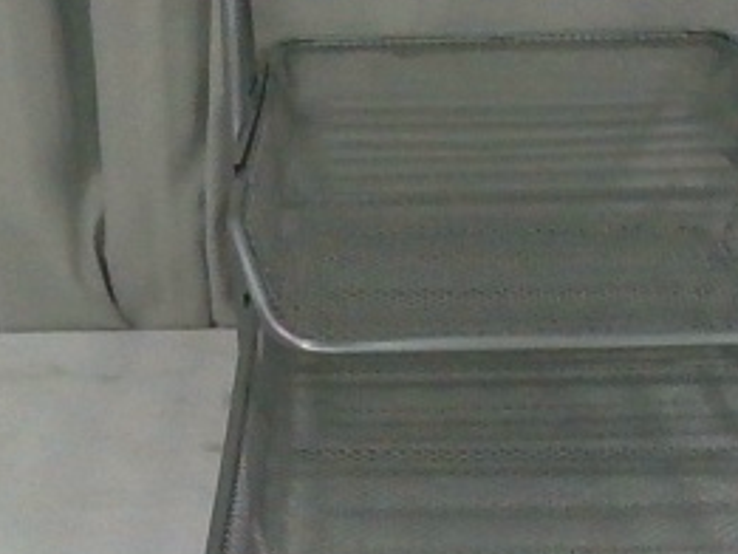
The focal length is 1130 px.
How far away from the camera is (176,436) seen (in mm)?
617

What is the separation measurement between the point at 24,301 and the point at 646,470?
388 mm

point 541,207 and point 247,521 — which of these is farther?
point 541,207

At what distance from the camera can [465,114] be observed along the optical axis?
674mm

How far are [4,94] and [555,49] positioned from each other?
0.309 m

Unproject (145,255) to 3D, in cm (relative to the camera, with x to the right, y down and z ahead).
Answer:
(-13.7, -1.2, 69.0)

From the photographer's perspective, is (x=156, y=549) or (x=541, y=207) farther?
(x=541, y=207)

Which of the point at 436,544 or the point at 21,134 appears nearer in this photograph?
the point at 436,544

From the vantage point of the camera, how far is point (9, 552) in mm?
523

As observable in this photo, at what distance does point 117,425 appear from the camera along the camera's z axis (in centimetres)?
62.8

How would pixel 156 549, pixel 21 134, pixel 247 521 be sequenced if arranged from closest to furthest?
pixel 247 521 → pixel 156 549 → pixel 21 134

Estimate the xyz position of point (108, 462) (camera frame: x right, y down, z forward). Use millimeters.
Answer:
(-141, 100, 596)

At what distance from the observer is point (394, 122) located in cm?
67.3

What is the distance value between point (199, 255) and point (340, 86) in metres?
0.134

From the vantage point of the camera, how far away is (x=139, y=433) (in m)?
0.620

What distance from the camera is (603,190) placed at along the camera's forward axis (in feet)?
2.290

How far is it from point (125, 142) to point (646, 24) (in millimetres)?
299

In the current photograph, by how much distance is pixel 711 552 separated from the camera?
1.744 ft

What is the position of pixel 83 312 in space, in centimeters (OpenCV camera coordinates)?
(-18.2, 2.3, 71.0)

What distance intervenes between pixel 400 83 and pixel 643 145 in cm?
14.9

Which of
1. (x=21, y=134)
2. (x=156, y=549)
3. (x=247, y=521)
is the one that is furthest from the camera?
(x=21, y=134)

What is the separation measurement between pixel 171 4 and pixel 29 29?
79 millimetres

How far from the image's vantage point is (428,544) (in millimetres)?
534
